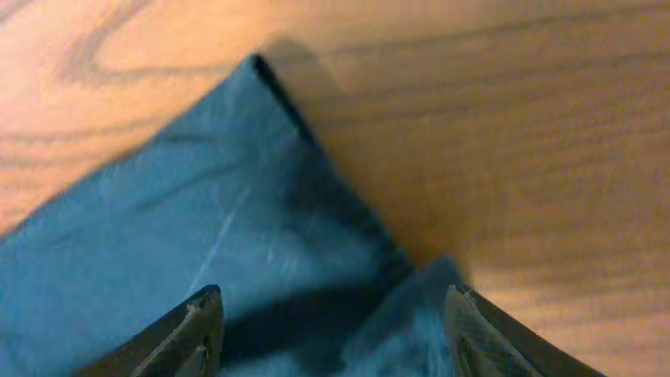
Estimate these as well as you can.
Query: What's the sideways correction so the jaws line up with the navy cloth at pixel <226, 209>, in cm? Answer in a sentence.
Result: The side offset from the fingertips to the navy cloth at pixel <226, 209> works out to 4.6 cm left.
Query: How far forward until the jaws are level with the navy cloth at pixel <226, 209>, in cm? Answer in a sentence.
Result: In the pointing direction, the distance still to close between the jaws and the navy cloth at pixel <226, 209> is 5.8 cm.
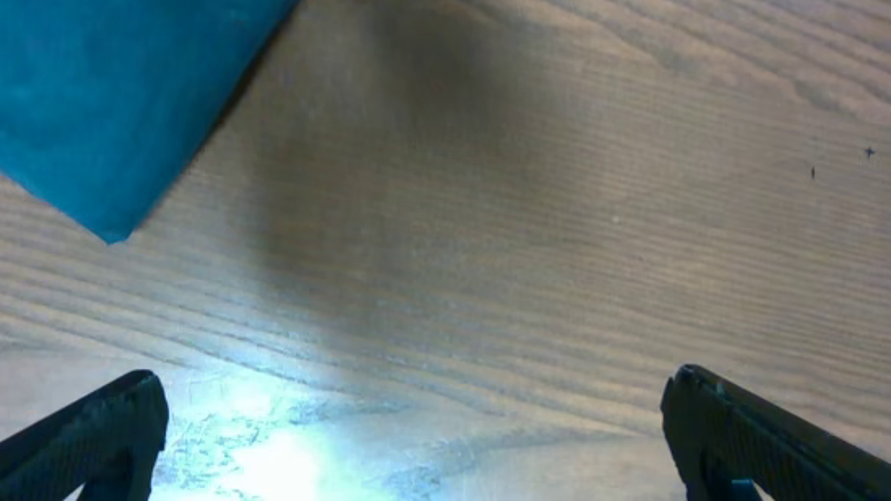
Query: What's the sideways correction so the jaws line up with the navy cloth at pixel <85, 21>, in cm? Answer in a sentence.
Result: The side offset from the fingertips to the navy cloth at pixel <85, 21> works out to 10.5 cm left.
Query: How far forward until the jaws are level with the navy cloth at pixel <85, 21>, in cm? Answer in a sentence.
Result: In the pointing direction, the distance still to close between the jaws and the navy cloth at pixel <85, 21> is 10.5 cm.
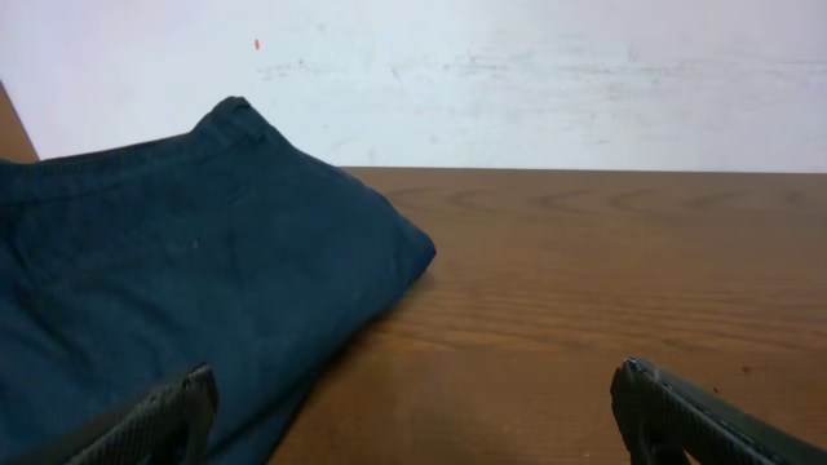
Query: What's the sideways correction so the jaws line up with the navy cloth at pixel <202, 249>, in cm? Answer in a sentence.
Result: The side offset from the fingertips to the navy cloth at pixel <202, 249> works out to 13.8 cm left.
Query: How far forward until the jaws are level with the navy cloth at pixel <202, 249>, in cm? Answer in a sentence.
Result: In the pointing direction, the distance still to close between the jaws and the navy cloth at pixel <202, 249> is 16.6 cm.
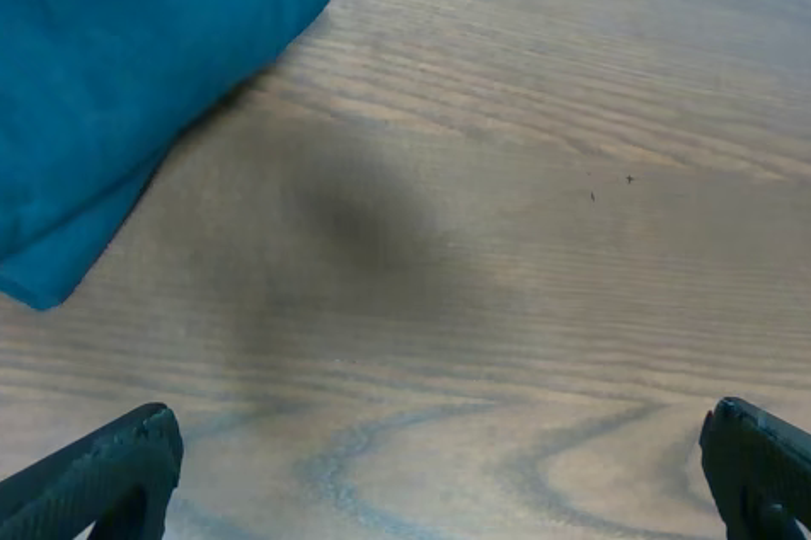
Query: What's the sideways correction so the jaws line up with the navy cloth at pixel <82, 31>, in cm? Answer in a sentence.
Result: The side offset from the fingertips to the navy cloth at pixel <82, 31> works out to 17.2 cm left.
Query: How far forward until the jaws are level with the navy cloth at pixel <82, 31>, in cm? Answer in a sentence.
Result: In the pointing direction, the distance still to close between the jaws and the navy cloth at pixel <82, 31> is 20.6 cm.
